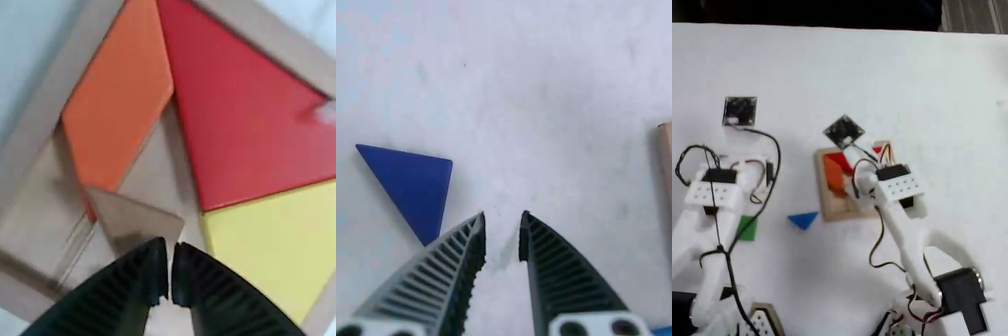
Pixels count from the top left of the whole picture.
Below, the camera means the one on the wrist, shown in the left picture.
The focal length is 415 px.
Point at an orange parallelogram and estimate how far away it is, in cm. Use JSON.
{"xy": [120, 89], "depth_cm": 12.0}
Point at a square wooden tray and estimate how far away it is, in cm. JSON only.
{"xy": [20, 154], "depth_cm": 12.2}
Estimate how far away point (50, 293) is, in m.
0.132
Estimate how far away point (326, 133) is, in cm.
12.9
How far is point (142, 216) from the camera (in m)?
0.128
